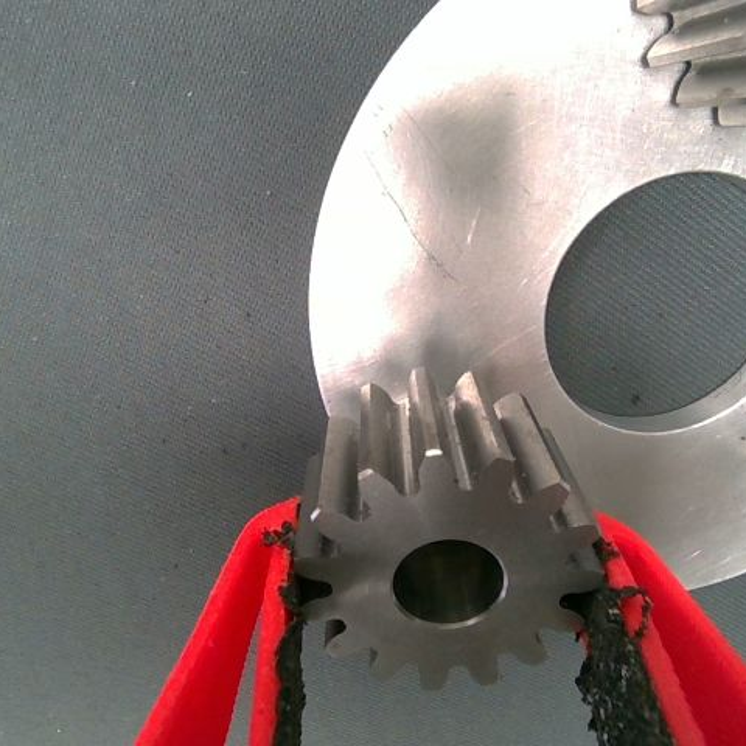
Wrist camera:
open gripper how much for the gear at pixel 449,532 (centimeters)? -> 3.8 cm
